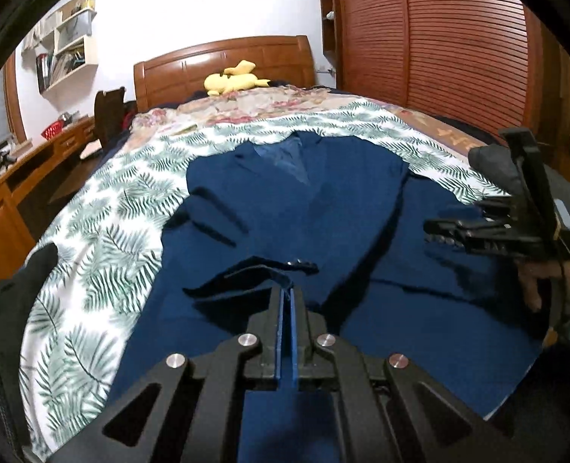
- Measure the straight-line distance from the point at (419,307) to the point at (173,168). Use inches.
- About 23.4 inches.
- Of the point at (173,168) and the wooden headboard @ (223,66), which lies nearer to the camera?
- The point at (173,168).
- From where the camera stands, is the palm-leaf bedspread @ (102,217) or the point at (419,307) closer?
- The point at (419,307).
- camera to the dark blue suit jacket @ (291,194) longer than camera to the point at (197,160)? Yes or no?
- No.
